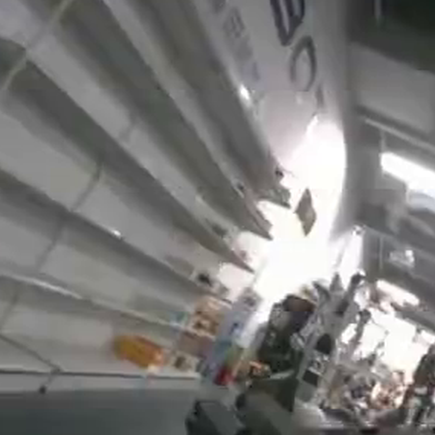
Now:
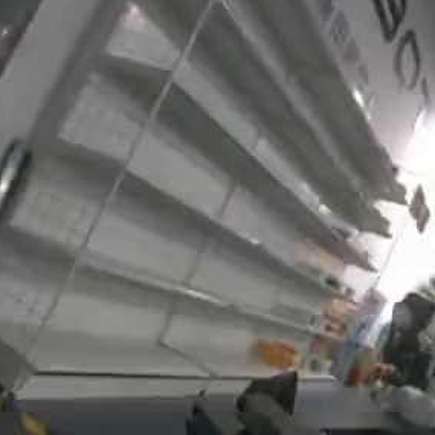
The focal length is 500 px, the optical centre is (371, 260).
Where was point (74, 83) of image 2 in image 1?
out of view
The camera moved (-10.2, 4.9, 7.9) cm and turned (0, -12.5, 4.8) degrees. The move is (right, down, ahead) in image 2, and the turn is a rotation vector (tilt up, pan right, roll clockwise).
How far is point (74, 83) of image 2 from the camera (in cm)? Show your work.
Match in image 1: out of view, so can't triangulate
Estimated depth ~ 172.5 cm
